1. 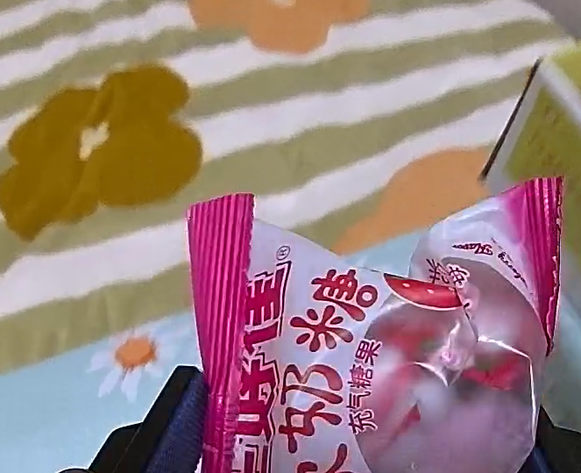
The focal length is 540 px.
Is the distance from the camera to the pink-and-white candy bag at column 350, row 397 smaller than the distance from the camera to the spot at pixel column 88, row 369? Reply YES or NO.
YES
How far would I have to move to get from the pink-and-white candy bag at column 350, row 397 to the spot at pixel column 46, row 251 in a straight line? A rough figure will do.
roughly 49 cm
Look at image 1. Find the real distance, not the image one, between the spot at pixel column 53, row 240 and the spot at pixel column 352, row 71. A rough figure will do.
roughly 46 cm
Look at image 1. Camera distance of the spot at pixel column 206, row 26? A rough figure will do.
roughly 77 cm
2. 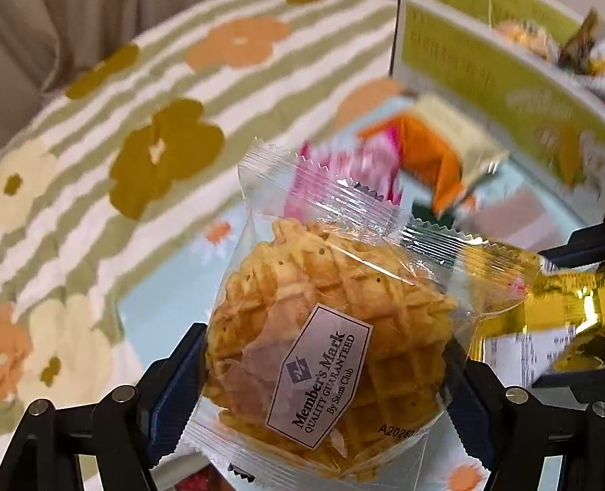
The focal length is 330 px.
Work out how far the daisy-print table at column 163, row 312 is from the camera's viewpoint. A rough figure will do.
roughly 25 cm
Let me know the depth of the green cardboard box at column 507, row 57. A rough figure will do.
roughly 20 cm
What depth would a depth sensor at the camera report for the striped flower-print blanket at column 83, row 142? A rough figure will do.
roughly 64 cm
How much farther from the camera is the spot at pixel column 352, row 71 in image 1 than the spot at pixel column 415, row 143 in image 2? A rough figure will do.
49 cm
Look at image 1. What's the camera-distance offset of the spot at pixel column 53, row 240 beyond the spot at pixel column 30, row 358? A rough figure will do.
roughly 10 cm
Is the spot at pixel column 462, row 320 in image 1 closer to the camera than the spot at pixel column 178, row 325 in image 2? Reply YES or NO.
YES
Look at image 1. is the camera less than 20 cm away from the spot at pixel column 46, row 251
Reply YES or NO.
NO
